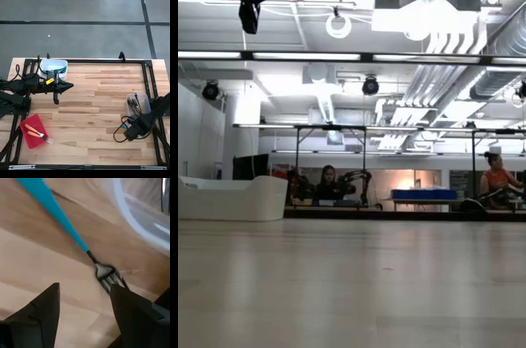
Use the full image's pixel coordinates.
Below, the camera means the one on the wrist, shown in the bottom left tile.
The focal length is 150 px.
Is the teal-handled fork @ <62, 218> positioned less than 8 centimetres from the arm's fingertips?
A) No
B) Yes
B) Yes
